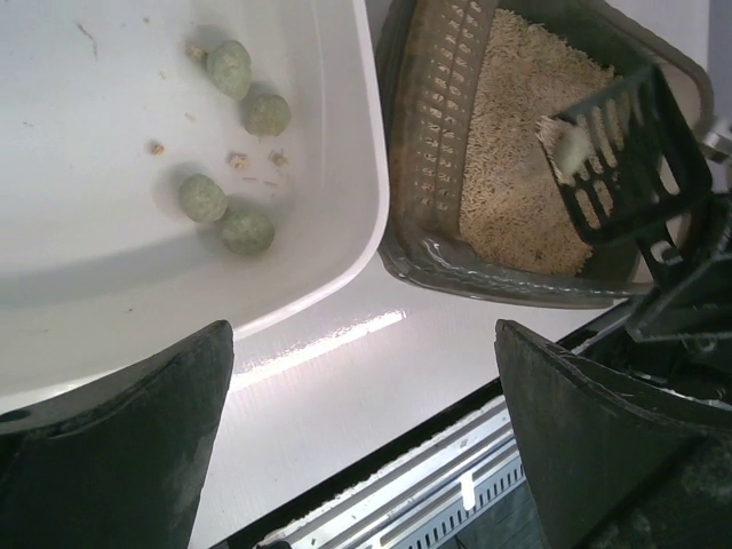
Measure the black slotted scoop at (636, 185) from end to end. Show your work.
True size ~ 12.7 cm
Opposite edges: (591, 96), (666, 243)
Size in pixels = sqrt((666 - 591)**2 + (243 - 96)**2) = 165 px
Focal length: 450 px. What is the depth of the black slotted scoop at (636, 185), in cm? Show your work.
Distance from the camera = focal length * true size / size in pixels = 450 * 12.7 / 165 = 34.6 cm
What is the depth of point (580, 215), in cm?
35.4
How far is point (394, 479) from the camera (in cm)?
42.3
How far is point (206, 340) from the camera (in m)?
0.126
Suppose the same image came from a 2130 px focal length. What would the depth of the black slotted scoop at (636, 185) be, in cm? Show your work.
Distance from the camera = focal length * true size / size in pixels = 2130 * 12.7 / 165 = 163.9 cm
